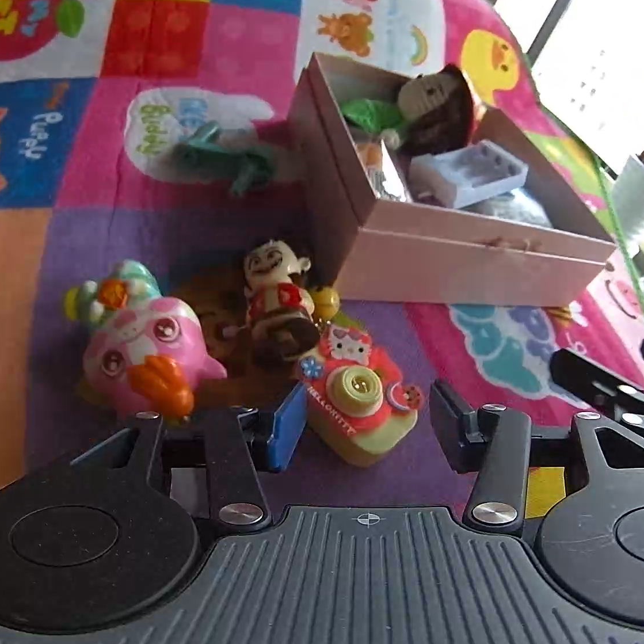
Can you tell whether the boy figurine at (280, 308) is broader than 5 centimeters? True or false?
False.
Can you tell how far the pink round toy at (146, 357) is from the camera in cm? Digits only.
13.5
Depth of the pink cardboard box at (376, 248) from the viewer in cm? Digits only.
21.1
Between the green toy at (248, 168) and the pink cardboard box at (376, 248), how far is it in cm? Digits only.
10.1
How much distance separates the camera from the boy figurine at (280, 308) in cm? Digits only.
17.9
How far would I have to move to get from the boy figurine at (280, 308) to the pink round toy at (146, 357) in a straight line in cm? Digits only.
6.2
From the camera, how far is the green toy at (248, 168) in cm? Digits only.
24.9
